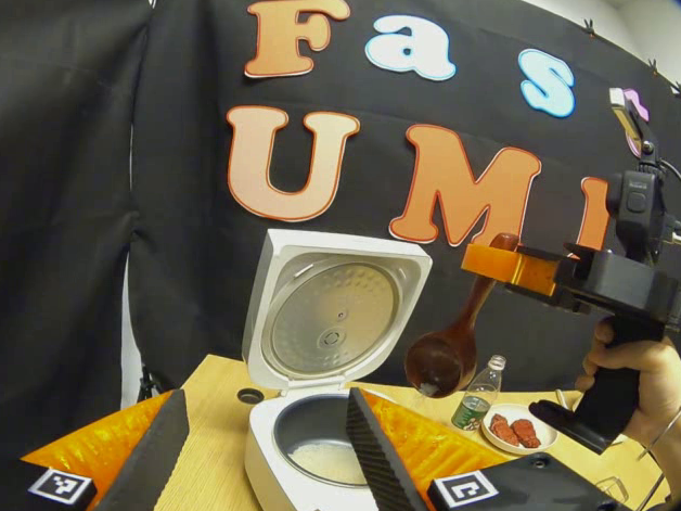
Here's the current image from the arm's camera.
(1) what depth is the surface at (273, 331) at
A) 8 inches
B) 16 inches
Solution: B)
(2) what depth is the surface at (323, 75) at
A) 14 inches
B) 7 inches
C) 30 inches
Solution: C)
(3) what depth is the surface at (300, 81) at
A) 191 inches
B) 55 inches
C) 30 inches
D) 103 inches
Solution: C)
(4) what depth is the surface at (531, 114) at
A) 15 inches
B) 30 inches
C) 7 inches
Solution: B)
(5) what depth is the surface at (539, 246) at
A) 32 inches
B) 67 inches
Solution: A)
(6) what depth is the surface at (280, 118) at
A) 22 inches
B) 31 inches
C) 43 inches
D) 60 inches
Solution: B)
